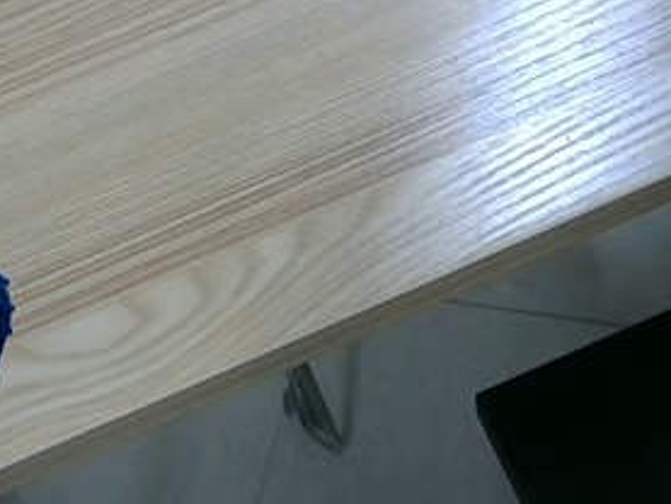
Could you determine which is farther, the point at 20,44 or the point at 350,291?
the point at 20,44

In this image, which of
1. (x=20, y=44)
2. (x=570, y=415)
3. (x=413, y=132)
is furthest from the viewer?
(x=570, y=415)

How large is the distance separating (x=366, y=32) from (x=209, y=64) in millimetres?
53

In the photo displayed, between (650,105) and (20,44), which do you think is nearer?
(650,105)

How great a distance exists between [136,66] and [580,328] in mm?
797

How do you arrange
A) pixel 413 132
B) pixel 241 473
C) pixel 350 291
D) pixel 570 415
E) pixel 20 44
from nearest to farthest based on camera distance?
pixel 350 291 < pixel 413 132 < pixel 20 44 < pixel 570 415 < pixel 241 473

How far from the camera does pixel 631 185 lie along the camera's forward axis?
0.273m

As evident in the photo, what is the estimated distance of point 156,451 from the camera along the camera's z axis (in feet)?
3.412

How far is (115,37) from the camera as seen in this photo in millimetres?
331

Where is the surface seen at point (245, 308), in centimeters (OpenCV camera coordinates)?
(-2.6, 1.6, 27.5)

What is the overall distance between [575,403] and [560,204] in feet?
0.783

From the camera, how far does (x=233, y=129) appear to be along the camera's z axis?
1.000 ft

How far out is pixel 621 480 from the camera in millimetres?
468

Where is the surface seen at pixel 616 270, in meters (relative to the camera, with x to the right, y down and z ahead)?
(0.310, 0.020, 1.060)

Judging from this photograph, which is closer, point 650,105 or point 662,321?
point 650,105

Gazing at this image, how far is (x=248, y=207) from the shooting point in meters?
0.290

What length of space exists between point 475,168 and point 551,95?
0.034 metres

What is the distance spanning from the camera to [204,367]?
0.269m

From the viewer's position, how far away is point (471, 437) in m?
0.994

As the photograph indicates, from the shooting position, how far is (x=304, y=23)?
321 millimetres

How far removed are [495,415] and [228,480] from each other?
57.7 cm

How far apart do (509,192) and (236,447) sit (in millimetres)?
799

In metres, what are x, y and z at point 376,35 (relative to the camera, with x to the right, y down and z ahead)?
(0.013, -0.071, 0.313)
